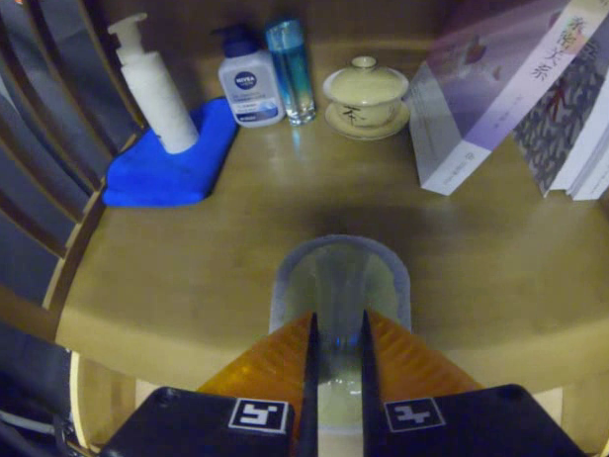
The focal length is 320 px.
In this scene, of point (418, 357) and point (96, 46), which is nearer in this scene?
point (418, 357)

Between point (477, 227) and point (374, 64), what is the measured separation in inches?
7.81

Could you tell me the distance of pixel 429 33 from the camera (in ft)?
0.82

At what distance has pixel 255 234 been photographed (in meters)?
0.27

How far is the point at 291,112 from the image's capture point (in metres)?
0.34

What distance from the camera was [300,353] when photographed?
111mm

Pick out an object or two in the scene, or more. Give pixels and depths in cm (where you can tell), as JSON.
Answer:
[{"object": "blue cloth", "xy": [163, 168], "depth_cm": 30.5}, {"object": "saucer", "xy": [369, 133], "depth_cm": 29.8}, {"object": "slim blue bottle", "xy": [291, 71], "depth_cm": 28.5}, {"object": "wooden countertop", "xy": [173, 273], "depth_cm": 25.7}, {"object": "clear glass cup", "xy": [339, 273]}, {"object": "blue cap", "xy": [236, 44], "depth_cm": 26.0}]

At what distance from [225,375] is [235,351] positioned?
0.13 m

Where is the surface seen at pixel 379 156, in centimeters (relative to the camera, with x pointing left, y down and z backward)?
(-7.2, -7.9, -29.7)

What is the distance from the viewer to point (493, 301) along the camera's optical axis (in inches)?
7.58

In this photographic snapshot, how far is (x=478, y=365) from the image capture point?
16.9 cm

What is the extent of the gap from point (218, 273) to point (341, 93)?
213 millimetres

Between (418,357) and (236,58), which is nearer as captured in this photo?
(418,357)

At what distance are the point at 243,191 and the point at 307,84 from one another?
0.485 ft

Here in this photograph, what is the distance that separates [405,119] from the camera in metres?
0.30

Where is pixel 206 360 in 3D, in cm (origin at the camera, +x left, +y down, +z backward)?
(7.4, 11.3, -20.7)

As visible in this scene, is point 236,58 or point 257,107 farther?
point 257,107

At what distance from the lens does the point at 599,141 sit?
161 mm
